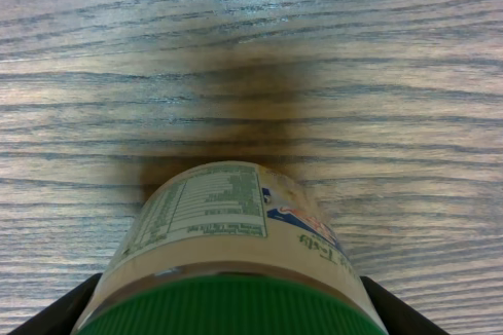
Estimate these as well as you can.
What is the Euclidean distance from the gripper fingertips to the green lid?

4.2 cm

